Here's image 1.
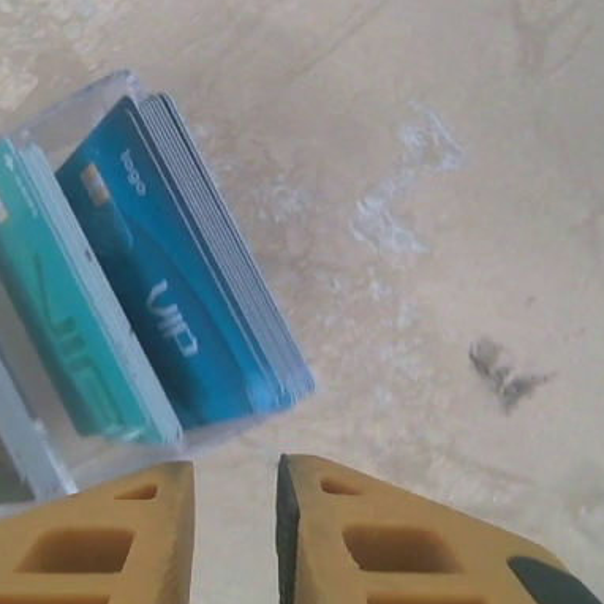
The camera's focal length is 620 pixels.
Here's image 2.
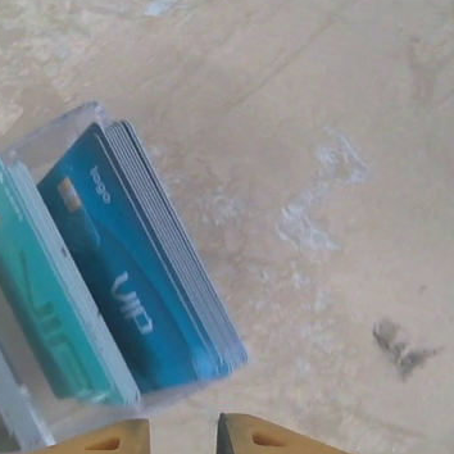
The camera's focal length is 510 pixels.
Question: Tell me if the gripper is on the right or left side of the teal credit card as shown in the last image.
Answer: right

